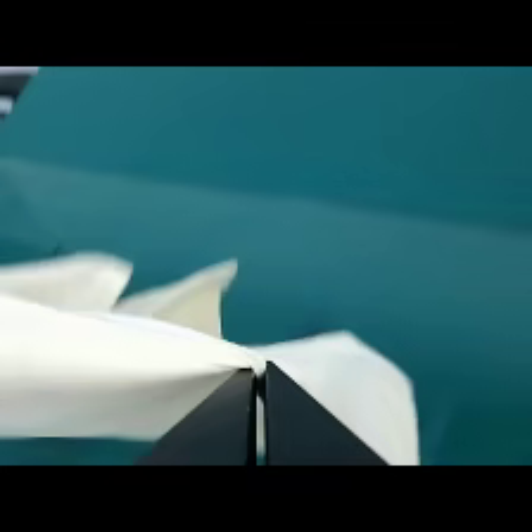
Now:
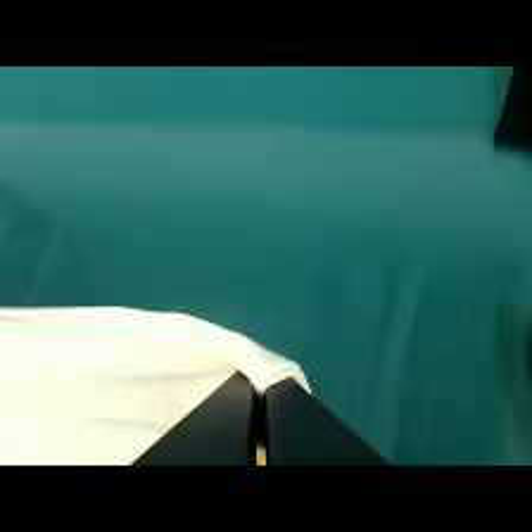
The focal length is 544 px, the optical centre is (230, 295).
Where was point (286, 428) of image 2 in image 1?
on the gripper
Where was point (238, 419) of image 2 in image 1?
on the gripper
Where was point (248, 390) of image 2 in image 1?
on the gripper
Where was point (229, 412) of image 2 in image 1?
on the gripper
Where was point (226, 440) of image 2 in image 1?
on the gripper
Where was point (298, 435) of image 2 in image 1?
on the gripper
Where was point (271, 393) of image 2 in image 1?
on the gripper
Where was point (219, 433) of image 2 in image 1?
on the gripper
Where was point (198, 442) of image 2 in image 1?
on the gripper
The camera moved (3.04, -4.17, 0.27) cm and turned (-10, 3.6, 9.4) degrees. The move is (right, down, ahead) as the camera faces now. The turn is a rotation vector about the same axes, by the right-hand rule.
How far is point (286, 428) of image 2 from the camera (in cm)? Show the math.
Match in image 1: it moves with the camera, so can't triangulate
Depth ≈ 11.9 cm
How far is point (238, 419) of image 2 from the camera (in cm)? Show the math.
Match in image 1: it moves with the camera, so can't triangulate
Depth ≈ 12.4 cm
